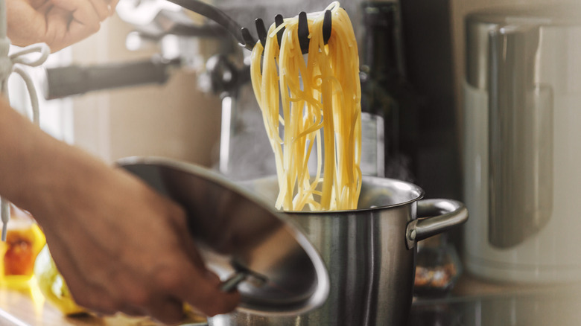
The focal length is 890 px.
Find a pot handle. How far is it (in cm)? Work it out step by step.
Position in the image: (436, 219)
Opposite edges: (405, 237), (463, 204)
Size in the image = √((463 - 405)² + (237 - 204)²) = 67 px
Real size ≈ 6.4 cm
Depth = focal length × real size / size in the image = 890 × 6.4 / 67 = 85.0 cm
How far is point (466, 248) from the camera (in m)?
1.121
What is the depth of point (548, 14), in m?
1.005
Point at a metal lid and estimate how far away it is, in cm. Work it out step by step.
Position in the image: (241, 237)
Opposite edges: (124, 158), (320, 304)
Size in the image = √((320 - 124)² + (304 - 158)²) = 244 px
Real size ≈ 19.4 cm
Depth = focal length × real size / size in the image = 890 × 19.4 / 244 = 70.8 cm
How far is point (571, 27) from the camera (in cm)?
99.0
